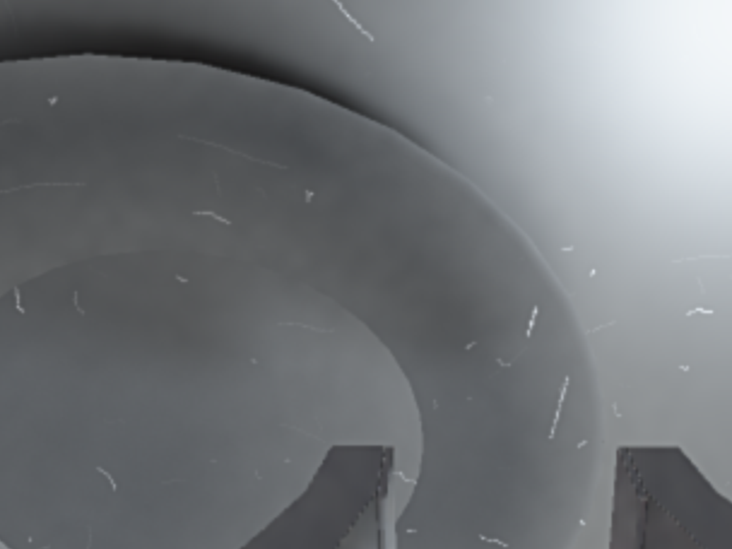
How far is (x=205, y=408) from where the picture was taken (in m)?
0.197

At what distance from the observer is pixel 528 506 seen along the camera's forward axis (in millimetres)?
203

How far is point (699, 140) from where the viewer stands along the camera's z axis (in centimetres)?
17.0

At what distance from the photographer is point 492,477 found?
0.661 ft

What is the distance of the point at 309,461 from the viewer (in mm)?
206

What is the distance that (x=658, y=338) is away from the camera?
0.639ft

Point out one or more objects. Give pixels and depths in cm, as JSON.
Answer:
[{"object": "plate", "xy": [121, 372], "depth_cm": 19.1}]
